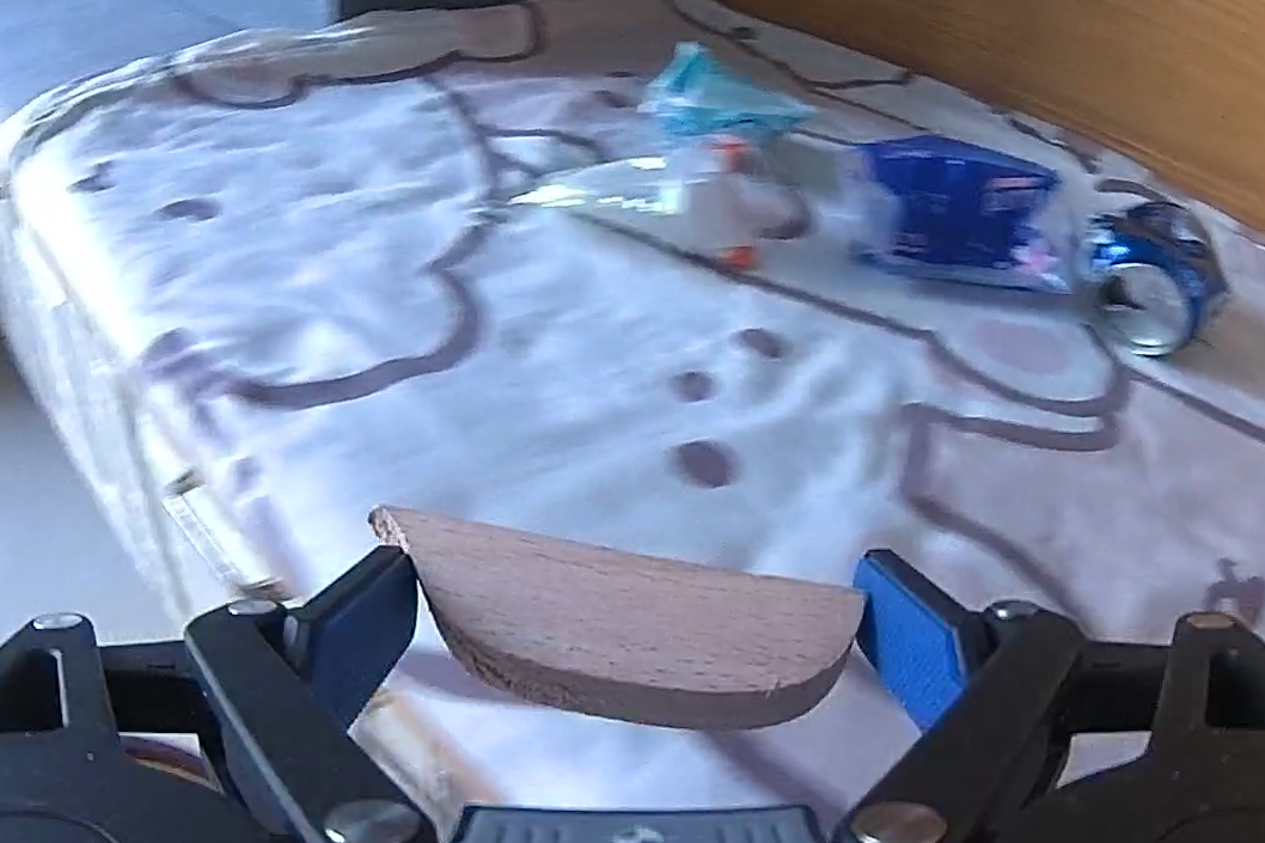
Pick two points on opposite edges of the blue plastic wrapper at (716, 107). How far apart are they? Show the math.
Real size ≈ 7.3 cm
Opposite edges: (658, 75), (772, 139)
Apparent size = √((772 - 658)² + (139 - 75)²) = 131 px
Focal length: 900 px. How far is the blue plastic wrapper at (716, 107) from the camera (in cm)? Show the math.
Distance = focal length × real size / apparent size = 900 × 7.3 / 131 = 50.2 cm
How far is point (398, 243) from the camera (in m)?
0.376
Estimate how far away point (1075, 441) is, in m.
0.331
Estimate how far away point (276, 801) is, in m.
0.063
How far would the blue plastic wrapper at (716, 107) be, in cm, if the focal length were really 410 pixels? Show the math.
Distance = focal length × real size / apparent size = 410 × 7.3 / 131 = 22.8 cm
